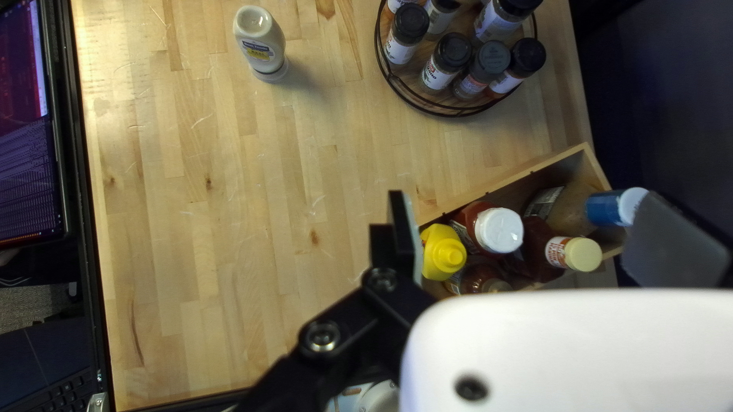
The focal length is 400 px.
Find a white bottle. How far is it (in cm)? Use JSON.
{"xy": [258, 32], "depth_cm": 47.3}
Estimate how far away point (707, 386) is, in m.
0.065
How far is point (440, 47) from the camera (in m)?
0.492
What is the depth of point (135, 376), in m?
0.562
